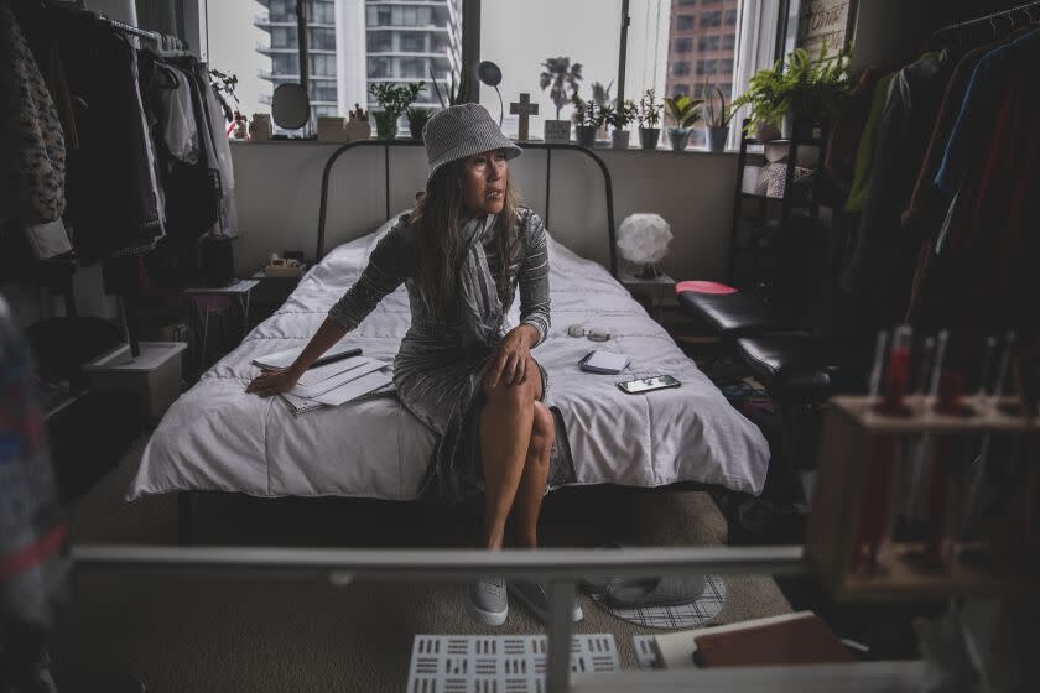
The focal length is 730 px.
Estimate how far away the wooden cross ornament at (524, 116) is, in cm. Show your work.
Edges: (524, 92), (524, 141)
Physical size across the view ≈ 26.6 cm
Size in the image = 141 - 92 = 49 px
Depth = focal length × physical size / size in the image = 730 × 26.6 / 49 = 396.3 cm
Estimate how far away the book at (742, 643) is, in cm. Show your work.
Edges: (653, 652), (842, 640)
Physical size across the view ≈ 28.2 cm
Size in the image = √((842 - 653)² + (652 - 640)²) = 189 px
Depth = focal length × physical size / size in the image = 730 × 28.2 / 189 = 108.9 cm
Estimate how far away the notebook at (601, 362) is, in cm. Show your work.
Edges: (580, 360), (630, 364)
Physical size across the view ≈ 14.6 cm
Size in the image = √((630 - 580)² + (364 - 360)²) = 50 px
Depth = focal length × physical size / size in the image = 730 × 14.6 / 50 = 213.2 cm
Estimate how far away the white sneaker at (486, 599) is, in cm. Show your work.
Edges: (489, 577), (489, 626)
Physical size across the view ≈ 11.2 cm
Size in the image = 626 - 577 = 49 px
Depth = focal length × physical size / size in the image = 730 × 11.2 / 49 = 166.9 cm
